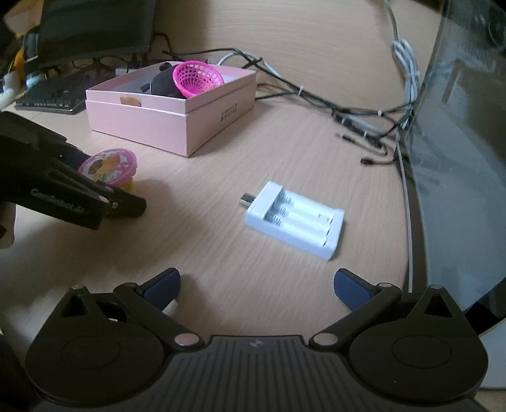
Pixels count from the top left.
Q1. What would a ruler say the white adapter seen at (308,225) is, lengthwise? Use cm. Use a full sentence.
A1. Physically, the white adapter seen at (308,225) is about 9.2 centimetres in length.

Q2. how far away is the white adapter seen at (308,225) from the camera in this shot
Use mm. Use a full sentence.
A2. The white adapter seen at (308,225) lies at roughly 199 millimetres from the camera.

